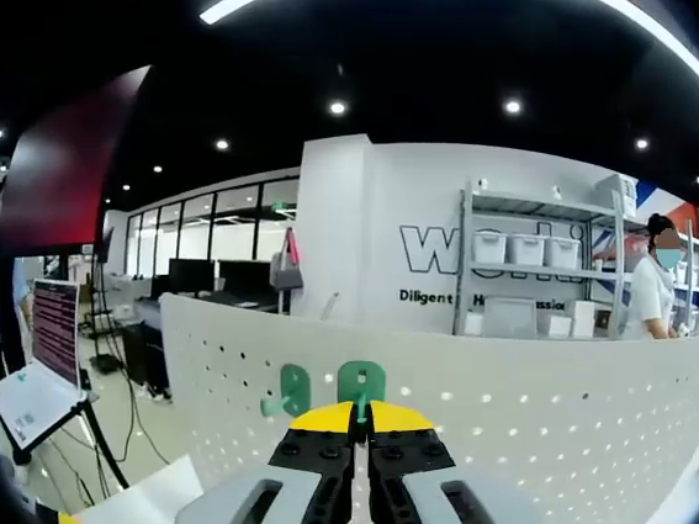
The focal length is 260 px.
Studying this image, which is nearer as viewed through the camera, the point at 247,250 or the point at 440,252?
the point at 440,252

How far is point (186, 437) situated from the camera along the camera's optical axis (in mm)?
230

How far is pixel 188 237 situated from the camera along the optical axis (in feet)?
13.705

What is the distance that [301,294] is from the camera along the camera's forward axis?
259.5 cm

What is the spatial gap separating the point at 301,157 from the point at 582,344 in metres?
3.677

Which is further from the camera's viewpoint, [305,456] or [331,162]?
[331,162]

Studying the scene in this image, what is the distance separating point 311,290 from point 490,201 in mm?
1856

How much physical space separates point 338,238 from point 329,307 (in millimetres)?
673

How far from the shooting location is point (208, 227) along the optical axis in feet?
13.115

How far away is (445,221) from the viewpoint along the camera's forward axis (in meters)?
2.426

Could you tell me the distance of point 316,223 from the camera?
2.594 meters

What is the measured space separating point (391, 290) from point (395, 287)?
0.149 feet

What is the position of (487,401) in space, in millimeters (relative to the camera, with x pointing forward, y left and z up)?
(126, -84, -84)

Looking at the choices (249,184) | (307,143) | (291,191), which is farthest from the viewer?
(249,184)

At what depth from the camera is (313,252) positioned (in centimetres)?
258.2

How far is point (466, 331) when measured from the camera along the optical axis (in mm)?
1854

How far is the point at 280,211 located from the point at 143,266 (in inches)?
143.21

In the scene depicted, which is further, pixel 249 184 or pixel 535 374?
pixel 249 184

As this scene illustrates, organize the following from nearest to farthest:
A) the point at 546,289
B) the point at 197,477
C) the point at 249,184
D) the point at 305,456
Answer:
the point at 305,456 < the point at 197,477 < the point at 546,289 < the point at 249,184

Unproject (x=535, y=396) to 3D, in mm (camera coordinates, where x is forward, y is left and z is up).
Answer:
(115, -115, -81)

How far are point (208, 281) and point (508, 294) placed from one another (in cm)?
306.6

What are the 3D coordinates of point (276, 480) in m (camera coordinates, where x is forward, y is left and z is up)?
(0.046, 0.019, -0.054)

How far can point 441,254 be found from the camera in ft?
7.953
